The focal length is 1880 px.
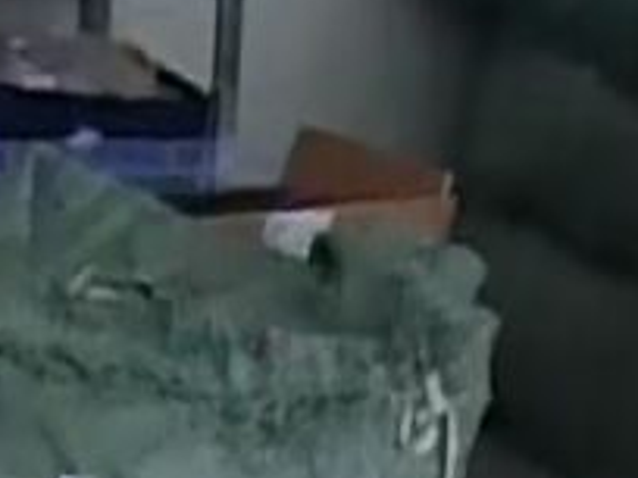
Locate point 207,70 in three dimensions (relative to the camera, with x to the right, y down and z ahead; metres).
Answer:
(-0.121, -0.185, 2.113)

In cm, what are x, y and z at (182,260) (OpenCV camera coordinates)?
(-10.4, 1.7, 146.2)

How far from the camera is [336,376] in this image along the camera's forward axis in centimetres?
132.9

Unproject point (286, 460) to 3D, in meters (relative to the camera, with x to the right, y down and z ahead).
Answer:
(-0.023, 0.155, 1.309)

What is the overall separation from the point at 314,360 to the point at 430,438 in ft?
0.330

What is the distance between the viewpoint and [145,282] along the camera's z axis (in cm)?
148.6

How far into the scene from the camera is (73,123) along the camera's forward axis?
6.329 feet

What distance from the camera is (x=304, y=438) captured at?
1309mm

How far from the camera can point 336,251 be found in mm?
1433

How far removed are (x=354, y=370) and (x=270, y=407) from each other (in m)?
0.066

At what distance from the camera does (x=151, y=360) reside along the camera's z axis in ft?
4.345

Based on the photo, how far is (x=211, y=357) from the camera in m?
1.335

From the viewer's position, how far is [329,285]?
4.729ft

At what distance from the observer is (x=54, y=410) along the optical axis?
1.329 meters
